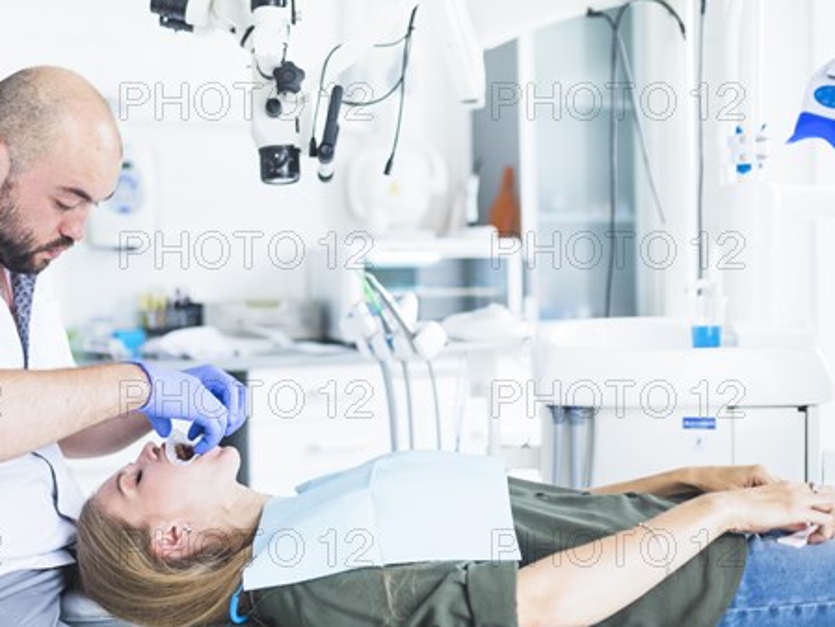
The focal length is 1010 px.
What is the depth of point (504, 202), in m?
3.15
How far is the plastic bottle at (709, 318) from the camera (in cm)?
173.7
